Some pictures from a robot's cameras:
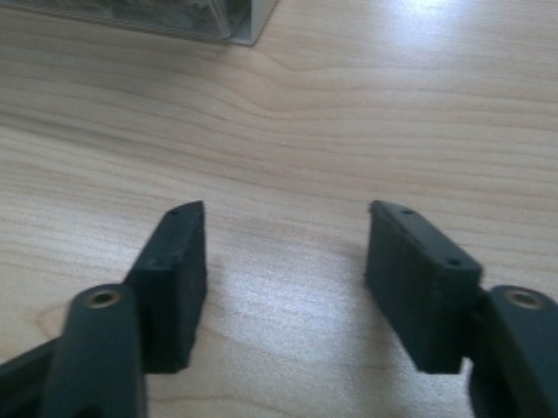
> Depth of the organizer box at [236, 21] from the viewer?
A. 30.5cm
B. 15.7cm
B
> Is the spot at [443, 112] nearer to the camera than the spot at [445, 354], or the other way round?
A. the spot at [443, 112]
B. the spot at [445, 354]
B
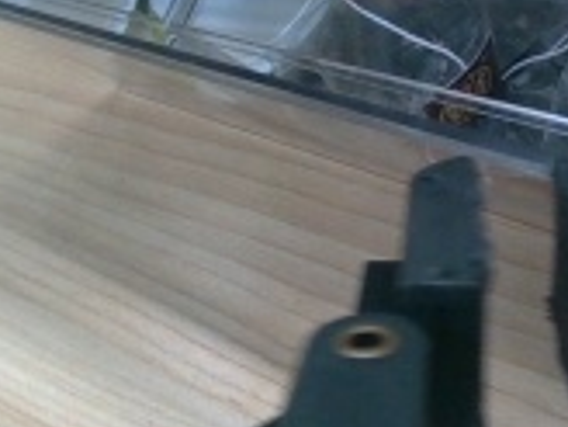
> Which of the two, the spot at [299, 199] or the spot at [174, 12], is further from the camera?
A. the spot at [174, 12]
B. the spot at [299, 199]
B
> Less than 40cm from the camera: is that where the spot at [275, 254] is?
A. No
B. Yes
B
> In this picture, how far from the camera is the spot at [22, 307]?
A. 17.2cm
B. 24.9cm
B
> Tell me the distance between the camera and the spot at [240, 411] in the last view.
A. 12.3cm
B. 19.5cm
B
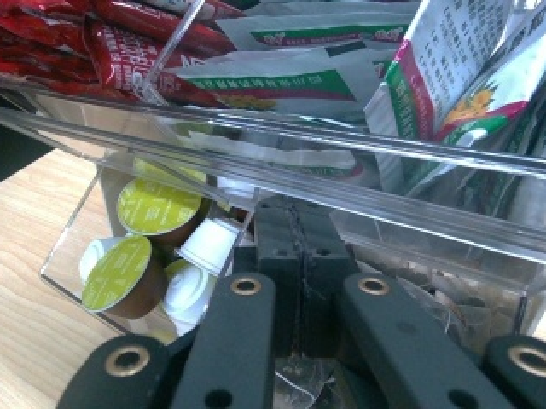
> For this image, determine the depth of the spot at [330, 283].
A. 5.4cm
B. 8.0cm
B
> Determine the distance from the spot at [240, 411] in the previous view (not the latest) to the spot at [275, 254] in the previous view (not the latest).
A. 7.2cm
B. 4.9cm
B
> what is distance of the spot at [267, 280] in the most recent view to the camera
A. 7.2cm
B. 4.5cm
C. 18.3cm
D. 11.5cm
A
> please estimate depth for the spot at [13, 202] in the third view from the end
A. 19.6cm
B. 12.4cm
B
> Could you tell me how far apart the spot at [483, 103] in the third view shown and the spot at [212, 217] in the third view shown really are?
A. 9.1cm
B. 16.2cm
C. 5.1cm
B
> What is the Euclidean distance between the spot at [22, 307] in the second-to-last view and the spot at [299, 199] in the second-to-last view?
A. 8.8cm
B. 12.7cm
A
